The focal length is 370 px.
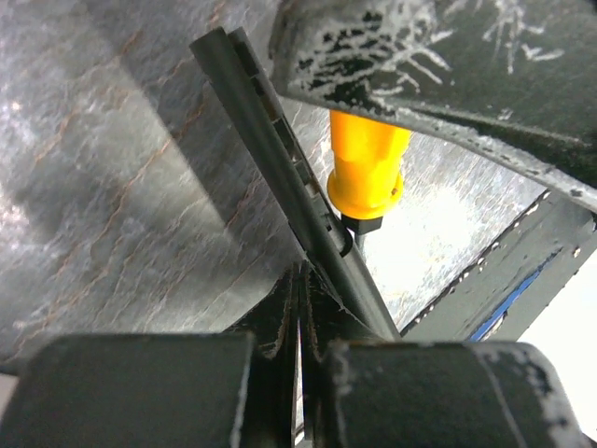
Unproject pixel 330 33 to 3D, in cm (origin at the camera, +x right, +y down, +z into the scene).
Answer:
(0.3, -2.1, 4.1)

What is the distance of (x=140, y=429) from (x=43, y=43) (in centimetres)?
9.9

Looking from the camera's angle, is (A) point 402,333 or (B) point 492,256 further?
(B) point 492,256

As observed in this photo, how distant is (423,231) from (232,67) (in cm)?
13.6

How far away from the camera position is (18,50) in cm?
8.6

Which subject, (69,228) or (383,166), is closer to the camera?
(383,166)

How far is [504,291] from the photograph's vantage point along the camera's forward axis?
10.27 inches

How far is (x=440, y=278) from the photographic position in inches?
8.43

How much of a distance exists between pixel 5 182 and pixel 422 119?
0.334ft

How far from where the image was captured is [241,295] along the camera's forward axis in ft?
0.467

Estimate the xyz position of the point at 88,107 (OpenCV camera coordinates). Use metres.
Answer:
(-0.058, -0.031, 0.097)

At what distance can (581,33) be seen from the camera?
0.043 m

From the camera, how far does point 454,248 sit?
21.2 cm

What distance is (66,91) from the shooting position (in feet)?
0.307

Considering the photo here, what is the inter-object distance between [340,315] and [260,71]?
6.7 cm

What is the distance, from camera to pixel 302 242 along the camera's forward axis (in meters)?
0.112

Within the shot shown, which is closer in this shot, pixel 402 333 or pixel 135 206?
pixel 135 206

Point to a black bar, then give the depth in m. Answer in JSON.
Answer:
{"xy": [280, 177], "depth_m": 0.101}
